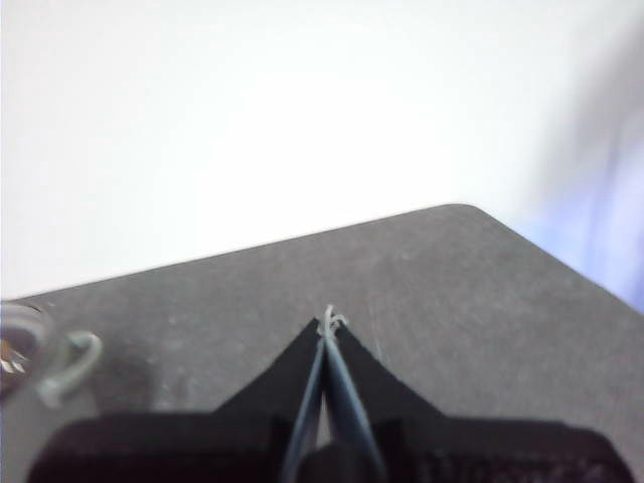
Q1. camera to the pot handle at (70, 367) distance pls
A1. Depth: 37.3 cm.

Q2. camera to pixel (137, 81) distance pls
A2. Depth: 66.7 cm.

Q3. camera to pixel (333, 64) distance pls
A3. Depth: 71.1 cm.

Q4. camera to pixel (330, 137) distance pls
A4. Depth: 75.9 cm.

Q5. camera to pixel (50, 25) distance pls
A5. Depth: 61.5 cm.

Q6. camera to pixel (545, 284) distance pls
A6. Depth: 59.4 cm.

